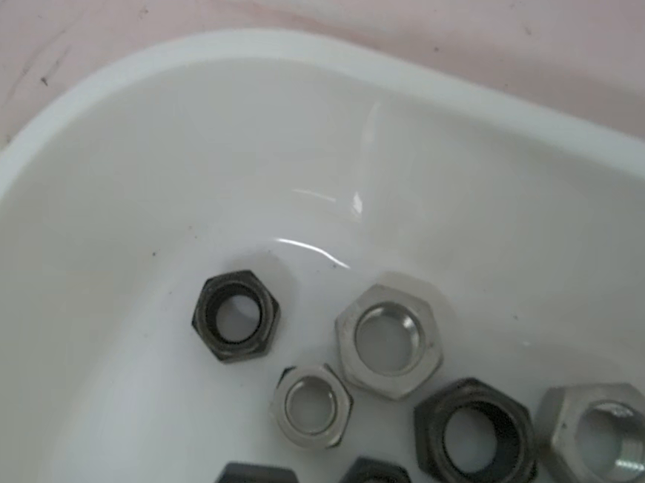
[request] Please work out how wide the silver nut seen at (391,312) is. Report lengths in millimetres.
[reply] 25 millimetres
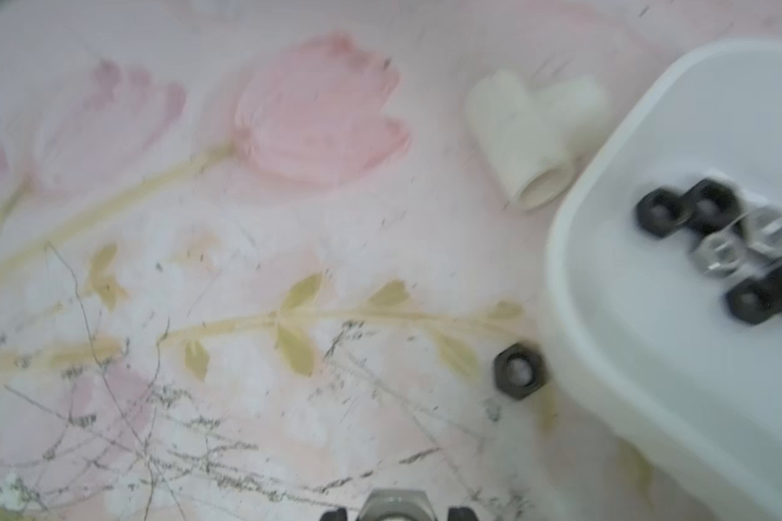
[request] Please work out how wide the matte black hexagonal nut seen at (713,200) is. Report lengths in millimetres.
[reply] 24 millimetres
